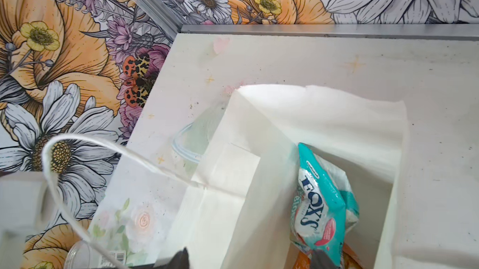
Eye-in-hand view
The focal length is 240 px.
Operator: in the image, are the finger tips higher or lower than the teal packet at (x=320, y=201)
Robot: lower
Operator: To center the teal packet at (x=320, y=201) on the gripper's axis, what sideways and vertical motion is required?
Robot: 7.7 centimeters right, 8.8 centimeters down
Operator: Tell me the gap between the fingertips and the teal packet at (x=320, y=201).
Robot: about 17.3 centimeters
